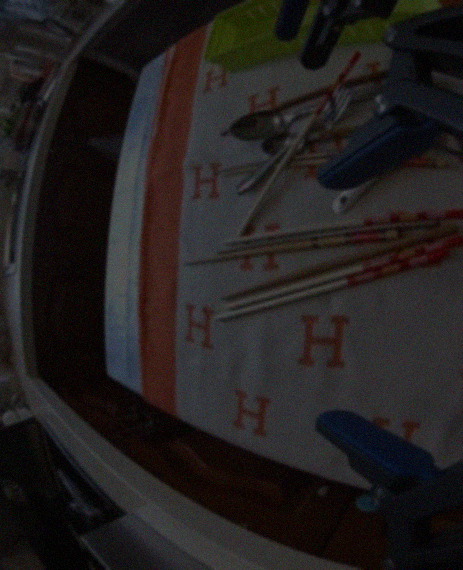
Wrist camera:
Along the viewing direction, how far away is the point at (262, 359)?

about 27.4 centimetres

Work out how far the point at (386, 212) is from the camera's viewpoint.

about 20.5 centimetres

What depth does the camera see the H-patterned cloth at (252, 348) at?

about 28.2 centimetres

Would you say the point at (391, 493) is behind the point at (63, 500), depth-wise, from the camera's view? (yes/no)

no

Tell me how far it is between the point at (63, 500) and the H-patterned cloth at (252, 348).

about 57.8 centimetres

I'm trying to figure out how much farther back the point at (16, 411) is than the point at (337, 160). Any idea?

about 48.8 centimetres

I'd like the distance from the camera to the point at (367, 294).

about 21.4 centimetres

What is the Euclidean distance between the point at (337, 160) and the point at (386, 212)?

about 14.3 centimetres

